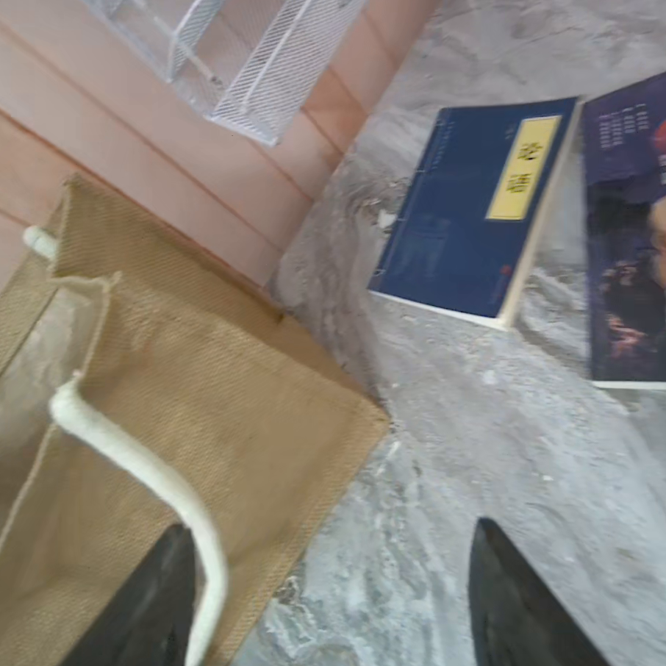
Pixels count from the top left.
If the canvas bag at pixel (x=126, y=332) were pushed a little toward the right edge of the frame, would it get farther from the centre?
no

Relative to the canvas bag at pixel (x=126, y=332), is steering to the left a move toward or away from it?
toward

